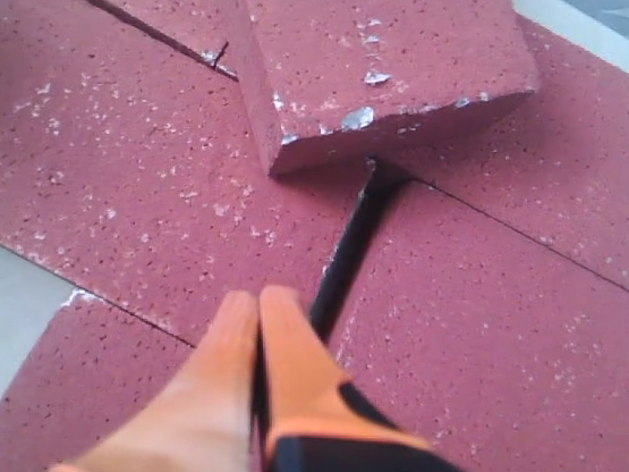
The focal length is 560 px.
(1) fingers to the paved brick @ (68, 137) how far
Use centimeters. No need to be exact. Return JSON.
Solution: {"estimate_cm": 17}
